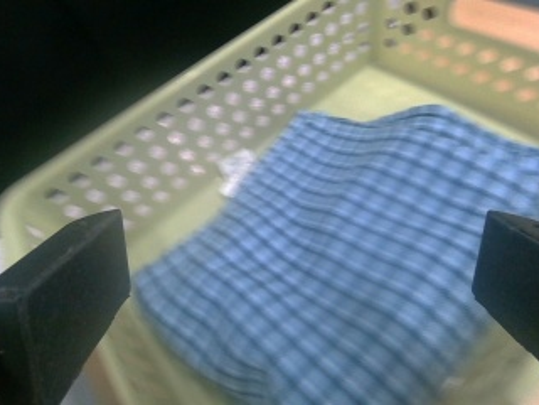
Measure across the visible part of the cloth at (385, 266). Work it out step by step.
Physical size ≈ 15.2 cm
Opposite edges: (253, 171), (479, 334)
Size in pixels = sqrt((479 - 253)^2 + (334 - 171)^2) = 279 px
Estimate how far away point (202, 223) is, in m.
0.252
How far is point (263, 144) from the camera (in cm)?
27.8
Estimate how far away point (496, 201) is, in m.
0.166
